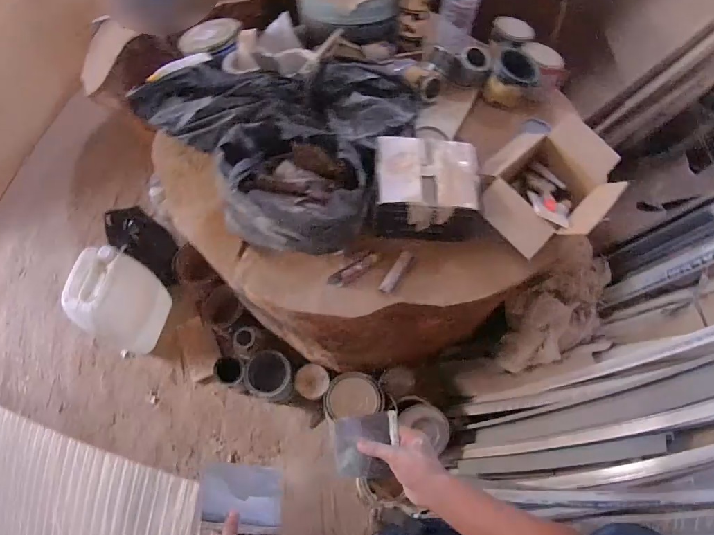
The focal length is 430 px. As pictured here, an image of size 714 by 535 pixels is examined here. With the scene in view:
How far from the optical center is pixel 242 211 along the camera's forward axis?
0.713m

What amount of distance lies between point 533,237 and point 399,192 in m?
0.256

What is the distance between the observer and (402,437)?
53.3 centimetres

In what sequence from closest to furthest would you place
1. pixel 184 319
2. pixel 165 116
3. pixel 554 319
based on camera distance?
pixel 165 116
pixel 554 319
pixel 184 319

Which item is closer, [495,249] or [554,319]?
[495,249]

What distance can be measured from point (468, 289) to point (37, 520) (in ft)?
3.335

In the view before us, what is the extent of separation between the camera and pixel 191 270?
1.534 m

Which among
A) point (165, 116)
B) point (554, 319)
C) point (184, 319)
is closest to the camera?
point (165, 116)

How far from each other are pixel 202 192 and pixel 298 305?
33.6cm

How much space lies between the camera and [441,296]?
2.739 ft

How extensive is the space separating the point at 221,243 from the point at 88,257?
771 mm

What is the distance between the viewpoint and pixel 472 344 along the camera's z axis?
116.2 centimetres

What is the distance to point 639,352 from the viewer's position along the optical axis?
0.781 m

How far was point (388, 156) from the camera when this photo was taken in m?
0.758

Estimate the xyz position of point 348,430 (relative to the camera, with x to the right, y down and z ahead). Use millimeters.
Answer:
(-11, 219, 548)

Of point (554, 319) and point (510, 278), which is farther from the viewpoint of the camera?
point (554, 319)

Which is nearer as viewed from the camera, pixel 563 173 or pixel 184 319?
pixel 563 173

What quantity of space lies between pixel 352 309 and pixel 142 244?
106.0cm

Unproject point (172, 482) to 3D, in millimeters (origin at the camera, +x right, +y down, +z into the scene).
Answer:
(-317, 361, 611)

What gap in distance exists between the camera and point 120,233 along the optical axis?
1.519 meters

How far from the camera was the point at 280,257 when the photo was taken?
2.668 feet

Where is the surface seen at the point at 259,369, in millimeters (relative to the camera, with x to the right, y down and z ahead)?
(-322, 335, 1355)

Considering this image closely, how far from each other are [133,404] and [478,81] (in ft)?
5.157
